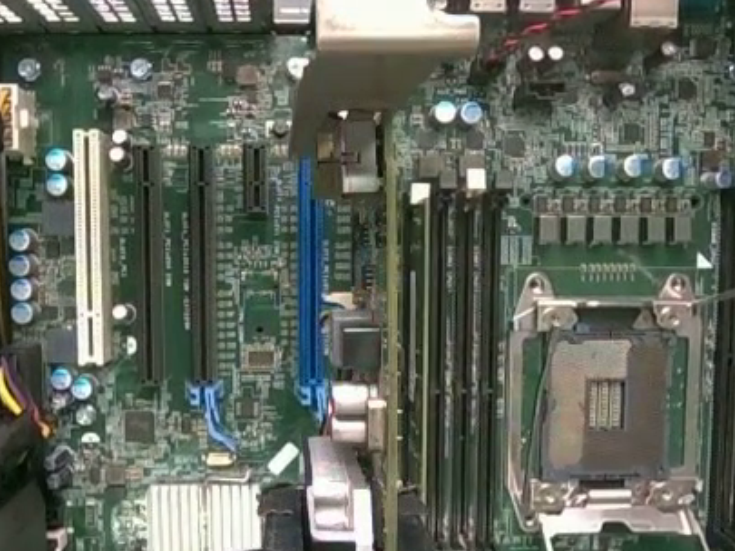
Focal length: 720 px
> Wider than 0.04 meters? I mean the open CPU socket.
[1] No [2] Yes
2
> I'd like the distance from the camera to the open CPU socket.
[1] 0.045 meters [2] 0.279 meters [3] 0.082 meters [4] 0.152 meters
2
